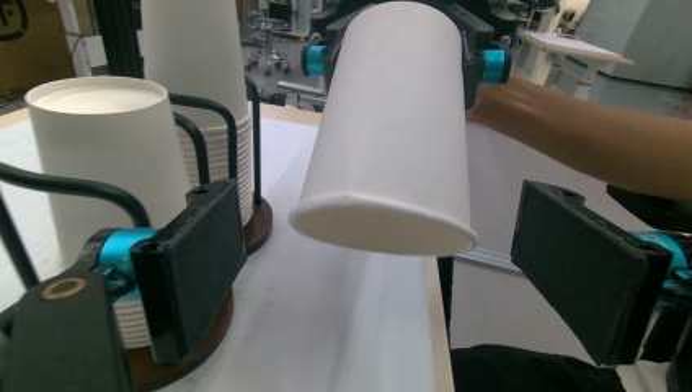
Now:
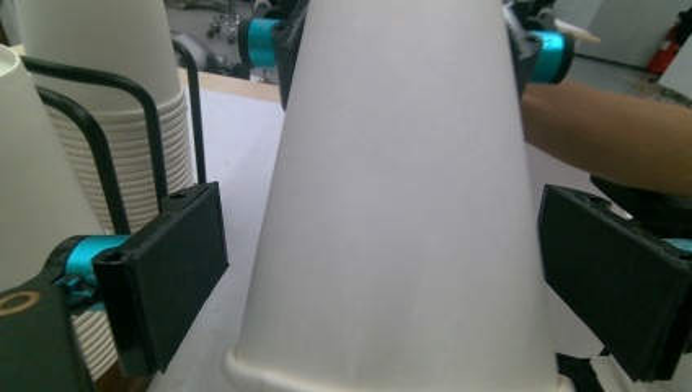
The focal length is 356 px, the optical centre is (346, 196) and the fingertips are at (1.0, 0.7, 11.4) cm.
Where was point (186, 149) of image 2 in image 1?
[249, 160]
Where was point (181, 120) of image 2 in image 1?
[248, 135]
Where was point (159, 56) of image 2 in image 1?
[235, 83]
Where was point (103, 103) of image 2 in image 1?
[199, 121]
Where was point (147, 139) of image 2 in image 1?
[227, 149]
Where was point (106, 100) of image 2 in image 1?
[202, 119]
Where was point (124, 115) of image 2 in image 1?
[214, 130]
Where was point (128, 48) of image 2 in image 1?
[218, 80]
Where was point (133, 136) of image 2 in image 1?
[218, 146]
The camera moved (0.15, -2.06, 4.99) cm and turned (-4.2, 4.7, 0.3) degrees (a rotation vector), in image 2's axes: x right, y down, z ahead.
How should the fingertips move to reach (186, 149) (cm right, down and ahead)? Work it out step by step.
In image 1: (249, 160)
Lens distortion: small
Corrected for the turn = (249, 160) rotated by (4.2, -4.7, -0.3) degrees = (215, 133)
Disparity in x = 215 - 186 = 29 px
Pixels from centre = 215 - 346 = -131 px
Depth = (focal length * move right - pixels from centre * move ahead) / disparity = (356 * 0.15 - (-131) * 4.99) / 29 = (53.4 - (-653.69)) / 29 = 707.09 / 29 = 24.4 cm
Right of the camera = (x - centre x) * depth / focal length = (186 - 346) * 24.4 / 356 = -11.0 cm
Down from the camera = (y - centre y) * depth / focal length = (149 - 196) * 24.4 / 356 = -3.2 cm
From the fingertips = (right, down, depth) - fingertips = (-11.0, -3.2, 24.4) - (1.0, 0.7, 11.4) = (-12.0, -3.9, 13.0) cm
Would the fingertips close on that exact spot? no
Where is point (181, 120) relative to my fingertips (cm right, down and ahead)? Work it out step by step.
In image 1: (248, 135)
Lens distortion: small
Corrected for the turn = (248, 135) rotated by (4.2, -4.7, -0.3) degrees = (214, 106)
Disparity in x = 214 - 181 = 33 px
Pixels from centre = 214 - 346 = -132 px
Depth = (focal length * move right - pixels from centre * move ahead) / disparity = (356 * 0.15 - (-132) * 4.99) / 33 = (53.4 - (-658.68)) / 33 = 712.08 / 33 = 21.6 cm
Right of the camera = (x - centre x) * depth / focal length = (181 - 346) * 21.6 / 356 = -10.0 cm
Down from the camera = (y - centre y) * depth / focal length = (120 - 196) * 21.6 / 356 = -4.6 cm
From the fingertips = (right, down, depth) - fingertips = (-10.0, -4.6, 21.6) - (1.0, 0.7, 11.4) = (-11.0, -5.3, 10.2) cm
Would the fingertips close on that exact spot? no
